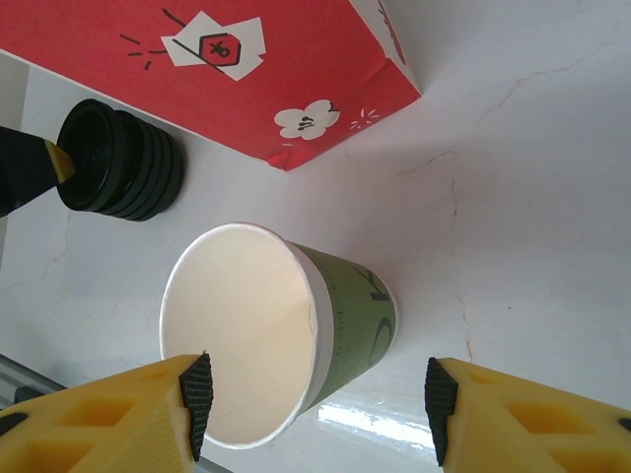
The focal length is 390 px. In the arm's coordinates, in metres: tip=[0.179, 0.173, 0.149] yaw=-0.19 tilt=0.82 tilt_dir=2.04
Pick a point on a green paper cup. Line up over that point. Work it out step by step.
Green paper cup: pixel (292, 319)
Spot straight below the gripper: (458, 331)
Gap right in the picture ~ -0.094 m
Gap up in the picture ~ 0.003 m
Picture right, in the arm's axes = (cos(yaw), sin(yaw)) = (cos(-0.19), sin(-0.19)) = (0.982, -0.189)
Picture up, in the arm's axes = (-sin(yaw), cos(yaw)) = (0.189, 0.982)
Move = gap right * picture right + gap up * picture up = -0.094 * (0.982, -0.189) + 0.003 * (0.189, 0.982) = (-0.092, 0.021) m
Target = tip + move = (0.179, 0.173) + (-0.092, 0.021) = (0.087, 0.194) m
Distance to move = sqrt((-0.092)**2 + 0.021**2) = 0.094 m
Lined up already (within 0.02 m)? 0.094 >= 0.02, so no
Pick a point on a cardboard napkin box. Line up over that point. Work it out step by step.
Cardboard napkin box: pixel (274, 79)
Spot straight below the gripper: (458, 331)
Gap right in the picture ~ -0.053 m
Gap up in the picture ~ 0.116 m
Picture right, in the arm's axes = (cos(yaw), sin(yaw)) = (cos(-0.19), sin(-0.19)) = (0.982, -0.189)
Picture up, in the arm's axes = (-sin(yaw), cos(yaw)) = (0.189, 0.982)
Move = gap right * picture right + gap up * picture up = -0.053 * (0.982, -0.189) + 0.116 * (0.189, 0.982) = (-0.030, 0.124) m
Target = tip + move = (0.179, 0.173) + (-0.030, 0.124) = (0.149, 0.297) m
Distance to move = sqrt((-0.030)**2 + 0.124**2) = 0.128 m
Lined up already (within 0.02 m)? 0.128 >= 0.02, so no
